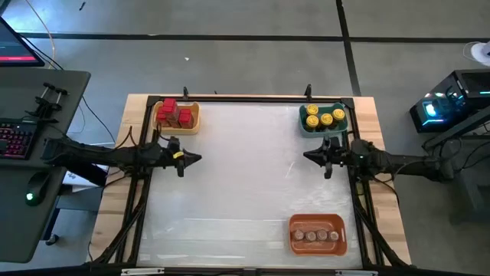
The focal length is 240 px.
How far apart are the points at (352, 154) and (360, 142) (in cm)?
4.9
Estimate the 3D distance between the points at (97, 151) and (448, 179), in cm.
119.3
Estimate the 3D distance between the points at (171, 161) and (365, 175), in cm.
72.5
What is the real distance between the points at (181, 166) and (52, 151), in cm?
42.4
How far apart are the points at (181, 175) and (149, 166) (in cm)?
12.7
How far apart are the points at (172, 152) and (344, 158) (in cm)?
61.6
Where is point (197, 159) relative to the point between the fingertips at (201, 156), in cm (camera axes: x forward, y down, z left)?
-1.2, 0.8, 1.6
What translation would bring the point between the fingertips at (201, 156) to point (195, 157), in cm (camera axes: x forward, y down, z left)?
-1.9, 0.1, 2.0
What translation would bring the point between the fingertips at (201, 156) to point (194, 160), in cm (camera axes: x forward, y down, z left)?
-1.5, 1.4, 2.4
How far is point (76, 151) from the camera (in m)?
0.792
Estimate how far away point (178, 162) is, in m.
0.855
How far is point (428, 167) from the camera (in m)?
0.815
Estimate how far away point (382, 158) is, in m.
0.849
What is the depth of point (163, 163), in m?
0.890
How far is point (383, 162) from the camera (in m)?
0.843
